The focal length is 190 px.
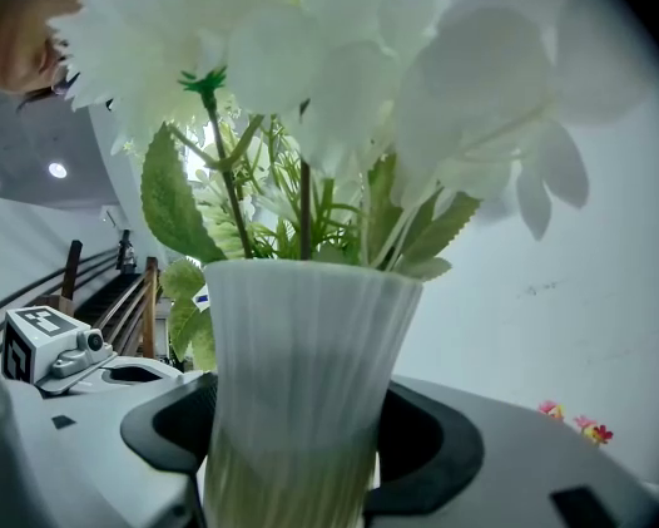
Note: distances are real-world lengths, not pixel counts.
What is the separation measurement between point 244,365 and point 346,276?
0.173 feet

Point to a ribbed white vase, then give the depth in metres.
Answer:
[302,380], 0.064 metres

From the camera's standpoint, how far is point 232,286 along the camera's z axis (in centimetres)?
6.5

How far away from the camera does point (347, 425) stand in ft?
0.224

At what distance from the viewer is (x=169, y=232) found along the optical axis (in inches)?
2.97

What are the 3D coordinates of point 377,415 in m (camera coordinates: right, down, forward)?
(0.027, 0.074, 0.077)

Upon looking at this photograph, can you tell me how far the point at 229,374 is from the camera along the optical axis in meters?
0.064

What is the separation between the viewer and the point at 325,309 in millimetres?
66

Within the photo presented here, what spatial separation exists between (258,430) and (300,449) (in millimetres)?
21

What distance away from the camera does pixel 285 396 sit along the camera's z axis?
0.062 m

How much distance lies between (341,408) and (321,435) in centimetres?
1.6

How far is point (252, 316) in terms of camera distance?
2.54 inches

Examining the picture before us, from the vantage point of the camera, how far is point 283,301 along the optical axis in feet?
0.211

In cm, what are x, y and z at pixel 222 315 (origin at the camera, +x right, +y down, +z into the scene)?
(-4.3, 2.1, 6.7)
